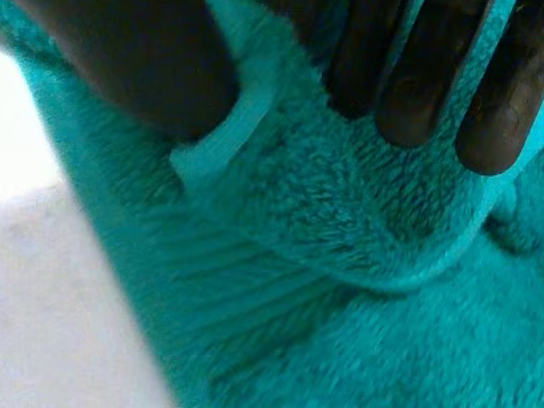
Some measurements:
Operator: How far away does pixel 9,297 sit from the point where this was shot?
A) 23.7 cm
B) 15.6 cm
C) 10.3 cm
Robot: C
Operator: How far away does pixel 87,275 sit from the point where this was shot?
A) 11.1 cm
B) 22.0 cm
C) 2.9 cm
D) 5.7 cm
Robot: A
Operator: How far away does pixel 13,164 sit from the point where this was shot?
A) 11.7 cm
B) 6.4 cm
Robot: A
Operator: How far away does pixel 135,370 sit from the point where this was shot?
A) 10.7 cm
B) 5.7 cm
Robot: A
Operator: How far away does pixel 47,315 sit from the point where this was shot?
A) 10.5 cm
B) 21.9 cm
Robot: A
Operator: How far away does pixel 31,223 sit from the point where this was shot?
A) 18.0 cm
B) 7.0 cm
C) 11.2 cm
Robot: C
